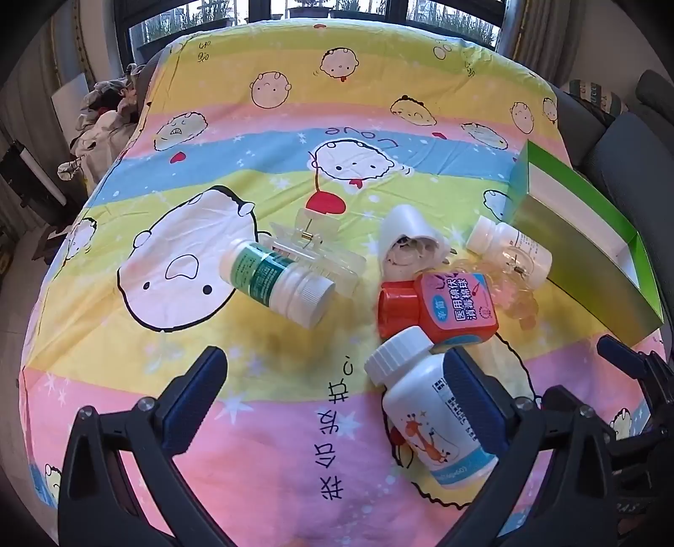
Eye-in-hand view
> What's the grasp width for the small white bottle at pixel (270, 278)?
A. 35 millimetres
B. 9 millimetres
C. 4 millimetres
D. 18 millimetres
A. 35 millimetres
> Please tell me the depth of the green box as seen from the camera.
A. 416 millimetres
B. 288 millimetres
B. 288 millimetres
